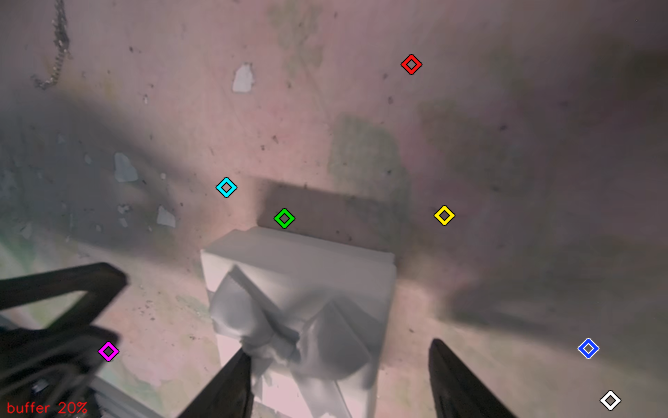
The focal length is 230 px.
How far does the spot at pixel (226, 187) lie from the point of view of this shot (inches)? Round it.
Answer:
5
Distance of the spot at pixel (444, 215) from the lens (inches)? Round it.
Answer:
4
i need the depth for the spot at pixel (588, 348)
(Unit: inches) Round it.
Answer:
4
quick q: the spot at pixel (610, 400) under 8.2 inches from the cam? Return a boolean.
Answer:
true
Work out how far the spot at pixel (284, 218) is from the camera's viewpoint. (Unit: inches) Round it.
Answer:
5
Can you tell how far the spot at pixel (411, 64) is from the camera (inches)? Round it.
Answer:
3
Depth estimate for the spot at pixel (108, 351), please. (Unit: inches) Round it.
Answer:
4
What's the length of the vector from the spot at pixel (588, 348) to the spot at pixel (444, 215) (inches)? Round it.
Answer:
3
